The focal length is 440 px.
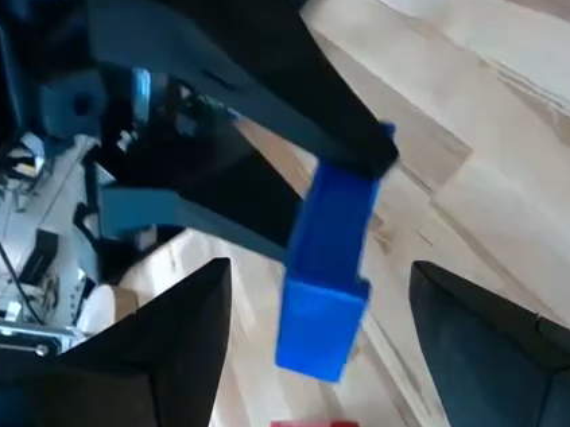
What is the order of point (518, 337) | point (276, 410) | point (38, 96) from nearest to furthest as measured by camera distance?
point (518, 337) < point (38, 96) < point (276, 410)

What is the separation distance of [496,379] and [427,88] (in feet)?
0.934

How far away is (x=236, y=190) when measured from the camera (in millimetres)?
144

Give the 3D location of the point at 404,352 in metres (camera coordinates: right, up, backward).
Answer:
(0.073, -0.085, -0.267)

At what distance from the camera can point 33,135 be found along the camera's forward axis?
14.0 centimetres

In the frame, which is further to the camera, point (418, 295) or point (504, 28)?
point (504, 28)

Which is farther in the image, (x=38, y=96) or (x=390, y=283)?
(x=390, y=283)

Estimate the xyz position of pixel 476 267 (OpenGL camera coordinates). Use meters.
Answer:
(0.110, -0.031, -0.250)

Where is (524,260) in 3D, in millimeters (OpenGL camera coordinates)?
(127, -25, -230)

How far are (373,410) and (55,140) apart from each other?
0.234m

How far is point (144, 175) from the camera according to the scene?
0.473 ft

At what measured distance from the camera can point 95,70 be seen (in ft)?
0.426

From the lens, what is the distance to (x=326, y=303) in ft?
0.274

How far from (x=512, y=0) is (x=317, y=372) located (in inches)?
11.73

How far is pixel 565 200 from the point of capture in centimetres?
22.4

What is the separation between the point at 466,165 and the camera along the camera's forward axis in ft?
0.905

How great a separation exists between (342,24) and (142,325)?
423mm

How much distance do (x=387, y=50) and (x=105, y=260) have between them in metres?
0.297

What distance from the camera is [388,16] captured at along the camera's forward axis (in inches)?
15.03

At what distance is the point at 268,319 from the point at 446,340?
29.6 centimetres

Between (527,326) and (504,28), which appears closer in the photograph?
(527,326)

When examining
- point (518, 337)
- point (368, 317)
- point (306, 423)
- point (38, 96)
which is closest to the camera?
point (518, 337)

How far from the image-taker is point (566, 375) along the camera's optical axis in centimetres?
5.8
